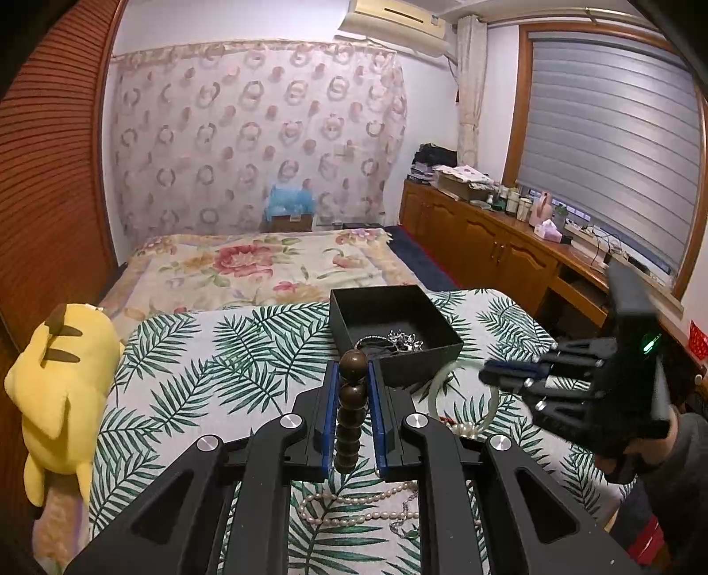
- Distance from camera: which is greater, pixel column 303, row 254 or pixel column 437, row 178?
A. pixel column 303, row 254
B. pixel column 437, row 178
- B. pixel column 437, row 178
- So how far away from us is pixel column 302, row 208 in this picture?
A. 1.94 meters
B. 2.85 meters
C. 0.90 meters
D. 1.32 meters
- A. 1.94 meters
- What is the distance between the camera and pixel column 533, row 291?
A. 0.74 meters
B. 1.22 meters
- B. 1.22 meters
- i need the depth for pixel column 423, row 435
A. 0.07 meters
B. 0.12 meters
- A. 0.07 meters
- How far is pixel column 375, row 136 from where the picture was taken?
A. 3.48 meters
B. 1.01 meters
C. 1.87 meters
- C. 1.87 meters
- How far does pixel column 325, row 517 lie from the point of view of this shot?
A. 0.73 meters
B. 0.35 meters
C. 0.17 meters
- C. 0.17 meters
